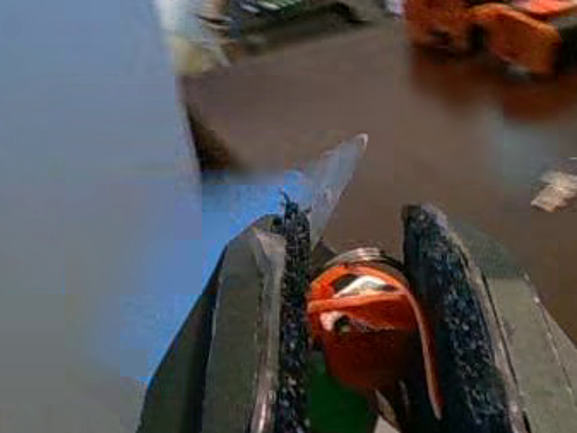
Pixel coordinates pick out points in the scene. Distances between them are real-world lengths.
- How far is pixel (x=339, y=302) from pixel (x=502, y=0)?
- 80.1 cm
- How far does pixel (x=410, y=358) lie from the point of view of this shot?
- 9.6 cm
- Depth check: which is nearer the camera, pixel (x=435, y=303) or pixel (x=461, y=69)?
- Pixel (x=435, y=303)
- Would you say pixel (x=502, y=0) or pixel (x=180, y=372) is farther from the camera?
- Pixel (x=502, y=0)
